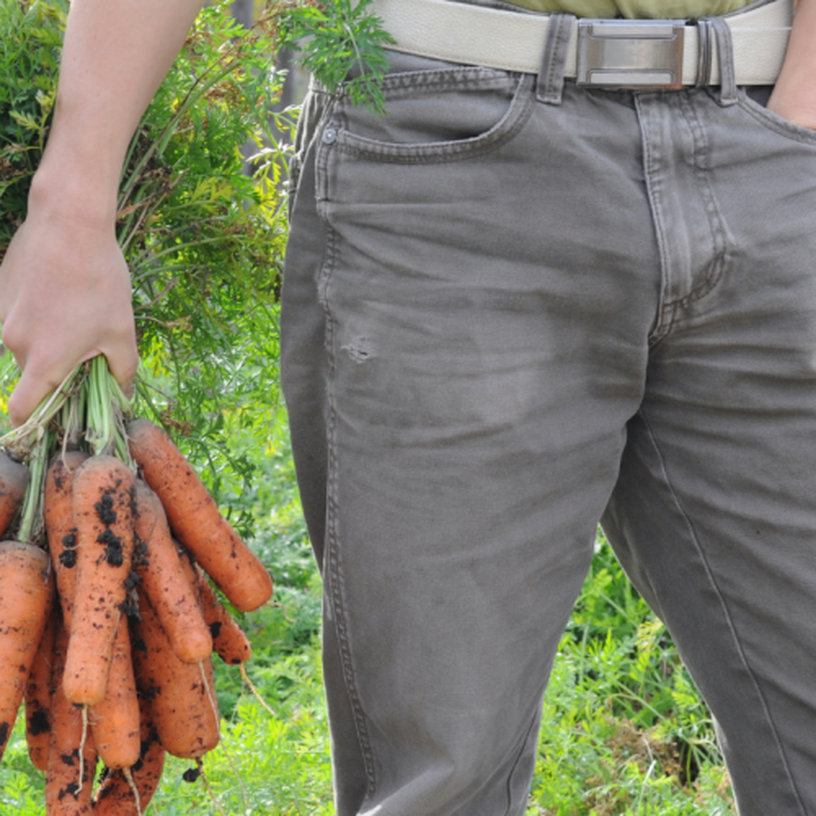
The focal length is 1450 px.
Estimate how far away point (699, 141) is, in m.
0.93
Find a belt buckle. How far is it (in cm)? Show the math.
Position in the image: (630, 53)
Opposite edges: (578, 54), (682, 53)
Span in the image = sqrt((682 - 578)**2 + (54 - 53)**2) = 104 px
Physical span ~ 6.6 cm
Depth = focal length * physical span / span in the image = 1450 * 6.6 / 104 = 92.0 cm
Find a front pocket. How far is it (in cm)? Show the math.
Position in the image: (438, 116)
Opposite edges: (338, 136), (534, 97)
Span in the image = sqrt((534 - 338)**2 + (136 - 97)**2) = 200 px
Physical span ~ 12.7 cm
Depth = focal length * physical span / span in the image = 1450 * 12.7 / 200 = 92.1 cm
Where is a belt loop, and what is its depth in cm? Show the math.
Position in the image: (555, 59)
Opposite edges: (547, 103), (562, 15)
Span in the image = sqrt((562 - 547)**2 + (103 - 15)**2) = 89 px
Physical span ~ 5.6 cm
Depth = focal length * physical span / span in the image = 1450 * 5.6 / 89 = 91.2 cm
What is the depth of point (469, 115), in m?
0.92
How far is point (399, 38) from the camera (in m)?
0.94
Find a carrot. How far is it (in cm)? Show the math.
Position in the image: (100, 572)
Opposite edges: (87, 702), (110, 457)
Span in the image = sqrt((110 - 87)**2 + (702 - 457)**2) = 246 px
Physical span ~ 17.9 cm
Depth = focal length * physical span / span in the image = 1450 * 17.9 / 246 = 105.5 cm
